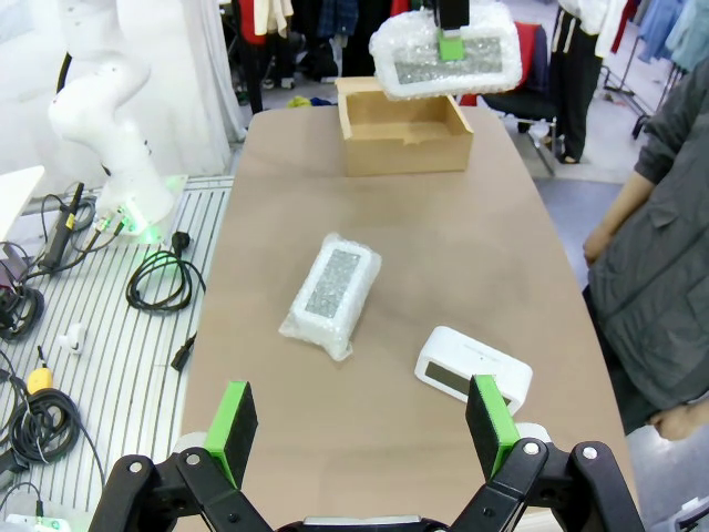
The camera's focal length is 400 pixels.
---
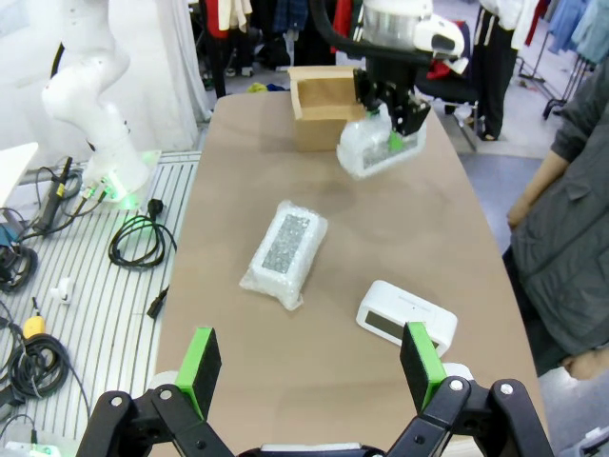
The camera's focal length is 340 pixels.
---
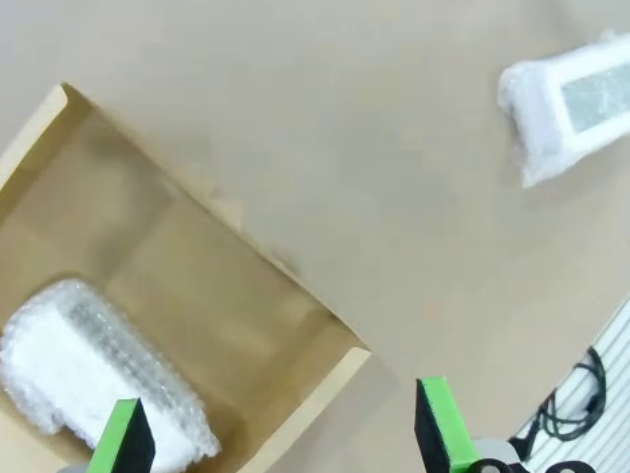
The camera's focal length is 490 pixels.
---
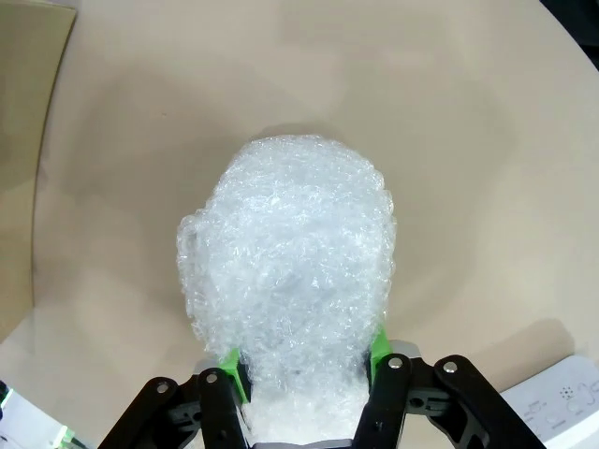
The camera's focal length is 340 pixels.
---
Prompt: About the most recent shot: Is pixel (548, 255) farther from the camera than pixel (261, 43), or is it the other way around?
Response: Pixel (548, 255)

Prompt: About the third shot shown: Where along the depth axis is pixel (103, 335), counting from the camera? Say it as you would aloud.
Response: Twenty-eight centimetres

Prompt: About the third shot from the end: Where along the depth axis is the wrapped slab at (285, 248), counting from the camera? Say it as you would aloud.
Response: Fifty-three centimetres

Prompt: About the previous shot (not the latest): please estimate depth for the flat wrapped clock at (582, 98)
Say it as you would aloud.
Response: Thirty-four centimetres

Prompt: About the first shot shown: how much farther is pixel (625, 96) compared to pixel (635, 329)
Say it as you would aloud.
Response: Two hundred forty-one centimetres

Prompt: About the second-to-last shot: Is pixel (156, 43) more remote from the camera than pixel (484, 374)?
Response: No

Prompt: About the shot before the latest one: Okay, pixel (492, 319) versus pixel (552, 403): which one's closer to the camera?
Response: Pixel (492, 319)

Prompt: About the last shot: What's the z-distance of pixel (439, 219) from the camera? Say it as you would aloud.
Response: Eighteen centimetres

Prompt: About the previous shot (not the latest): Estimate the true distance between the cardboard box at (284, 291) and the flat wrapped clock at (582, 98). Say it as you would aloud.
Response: Twenty-eight centimetres

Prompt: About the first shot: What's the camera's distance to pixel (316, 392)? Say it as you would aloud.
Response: Fifty centimetres

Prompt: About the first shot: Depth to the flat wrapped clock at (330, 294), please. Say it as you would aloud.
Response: Fifty-three centimetres

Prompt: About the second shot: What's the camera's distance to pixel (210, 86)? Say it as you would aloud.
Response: Two hundred fifty-eight centimetres

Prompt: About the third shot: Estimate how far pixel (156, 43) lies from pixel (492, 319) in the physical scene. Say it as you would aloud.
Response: Thirty-five centimetres

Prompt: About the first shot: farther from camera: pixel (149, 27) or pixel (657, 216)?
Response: Pixel (149, 27)

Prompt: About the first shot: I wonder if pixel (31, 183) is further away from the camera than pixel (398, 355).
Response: Yes

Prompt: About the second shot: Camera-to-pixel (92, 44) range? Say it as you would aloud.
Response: Fifty-three centimetres

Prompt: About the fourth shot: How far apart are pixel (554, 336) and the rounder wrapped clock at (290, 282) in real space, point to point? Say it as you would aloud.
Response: Twenty-four centimetres

